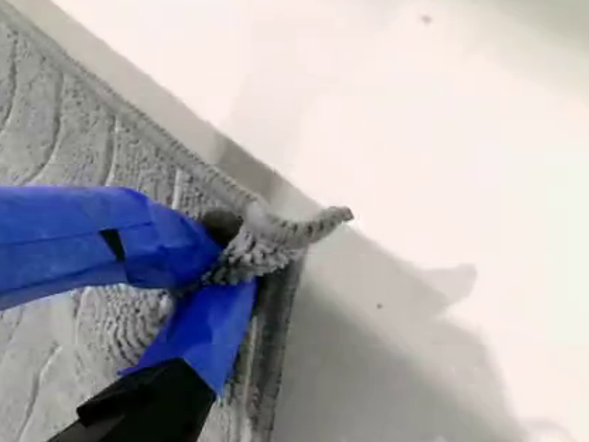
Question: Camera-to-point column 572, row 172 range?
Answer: Maybe 0.14 meters.

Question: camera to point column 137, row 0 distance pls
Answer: Its depth is about 0.20 meters.

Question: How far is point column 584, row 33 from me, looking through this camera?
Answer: Roughly 0.13 meters from the viewpoint.

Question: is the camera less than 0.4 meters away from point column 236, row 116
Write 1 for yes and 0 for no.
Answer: 1

